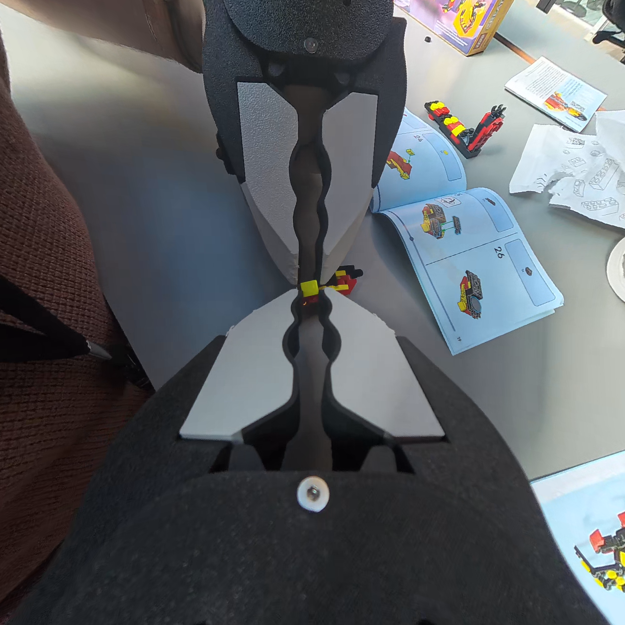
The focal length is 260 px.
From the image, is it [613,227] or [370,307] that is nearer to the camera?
[370,307]

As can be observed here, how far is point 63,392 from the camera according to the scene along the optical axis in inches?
5.18

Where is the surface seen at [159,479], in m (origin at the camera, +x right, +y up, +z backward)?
(-0.032, -0.035, -0.055)

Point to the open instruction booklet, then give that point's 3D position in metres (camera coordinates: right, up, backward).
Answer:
[473, 263], at (0.124, 0.037, -0.201)

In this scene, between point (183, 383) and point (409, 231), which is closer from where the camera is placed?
point (183, 383)

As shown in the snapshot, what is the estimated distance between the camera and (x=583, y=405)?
7.10 inches

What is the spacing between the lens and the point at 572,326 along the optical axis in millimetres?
204

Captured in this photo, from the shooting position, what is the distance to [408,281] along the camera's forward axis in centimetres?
20.0

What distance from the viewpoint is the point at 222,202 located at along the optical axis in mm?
204

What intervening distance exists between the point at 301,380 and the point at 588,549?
0.608 ft

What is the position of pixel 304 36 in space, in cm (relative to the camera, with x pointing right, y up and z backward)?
(-0.3, 11.7, -11.1)

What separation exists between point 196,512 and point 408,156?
0.27m

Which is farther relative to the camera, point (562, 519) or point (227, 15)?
point (562, 519)

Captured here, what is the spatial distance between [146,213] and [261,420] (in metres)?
0.19

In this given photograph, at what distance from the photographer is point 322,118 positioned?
122mm

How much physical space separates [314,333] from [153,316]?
0.10m

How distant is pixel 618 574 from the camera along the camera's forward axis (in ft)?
0.47

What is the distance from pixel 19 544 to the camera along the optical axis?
135 millimetres
